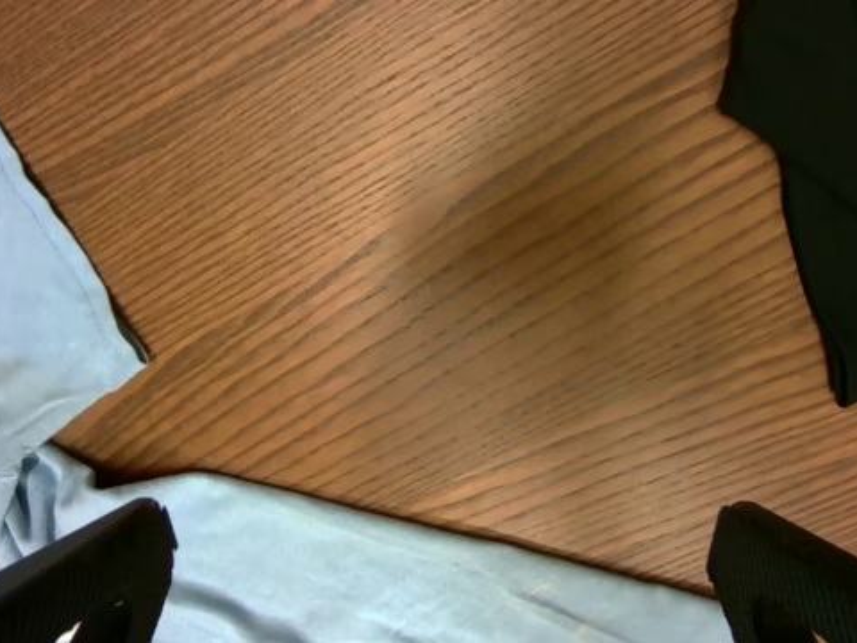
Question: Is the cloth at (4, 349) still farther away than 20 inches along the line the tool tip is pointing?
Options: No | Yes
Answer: No

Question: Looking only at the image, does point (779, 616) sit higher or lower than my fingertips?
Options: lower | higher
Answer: lower

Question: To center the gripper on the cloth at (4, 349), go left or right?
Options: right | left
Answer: left

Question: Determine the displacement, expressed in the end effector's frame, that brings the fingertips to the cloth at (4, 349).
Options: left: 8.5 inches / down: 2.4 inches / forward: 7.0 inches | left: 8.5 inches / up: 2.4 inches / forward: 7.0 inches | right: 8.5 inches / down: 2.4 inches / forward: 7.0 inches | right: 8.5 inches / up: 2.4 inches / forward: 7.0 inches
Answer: left: 8.5 inches / down: 2.4 inches / forward: 7.0 inches

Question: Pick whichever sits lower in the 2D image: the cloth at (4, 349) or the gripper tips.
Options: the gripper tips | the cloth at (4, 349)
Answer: the gripper tips

